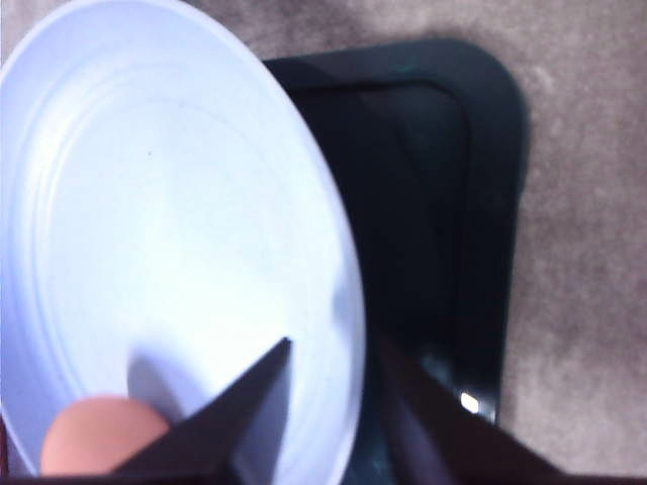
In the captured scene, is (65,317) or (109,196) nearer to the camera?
(109,196)

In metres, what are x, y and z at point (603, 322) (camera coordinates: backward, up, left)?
(-0.108, -0.019, -0.064)

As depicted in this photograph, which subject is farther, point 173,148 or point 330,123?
point 173,148

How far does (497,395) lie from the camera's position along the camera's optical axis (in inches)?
4.57

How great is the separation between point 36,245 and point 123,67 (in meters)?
0.101

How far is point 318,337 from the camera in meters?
0.124

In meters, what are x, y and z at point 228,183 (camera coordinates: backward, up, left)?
(-0.142, 0.018, 0.032)

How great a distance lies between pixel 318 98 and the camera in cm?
13.4

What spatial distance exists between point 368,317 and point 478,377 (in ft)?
0.112

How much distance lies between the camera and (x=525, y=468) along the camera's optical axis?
67mm

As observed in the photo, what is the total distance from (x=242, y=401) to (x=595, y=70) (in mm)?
104

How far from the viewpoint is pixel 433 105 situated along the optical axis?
11.7cm

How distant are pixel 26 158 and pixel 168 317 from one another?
0.298ft

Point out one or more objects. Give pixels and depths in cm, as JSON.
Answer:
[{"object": "egg", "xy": [96, 435], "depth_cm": 15.5}]

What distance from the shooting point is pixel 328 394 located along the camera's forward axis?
4.72 inches

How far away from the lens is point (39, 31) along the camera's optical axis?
151 mm

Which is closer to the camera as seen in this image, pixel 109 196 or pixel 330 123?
pixel 330 123

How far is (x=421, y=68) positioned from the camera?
0.374ft
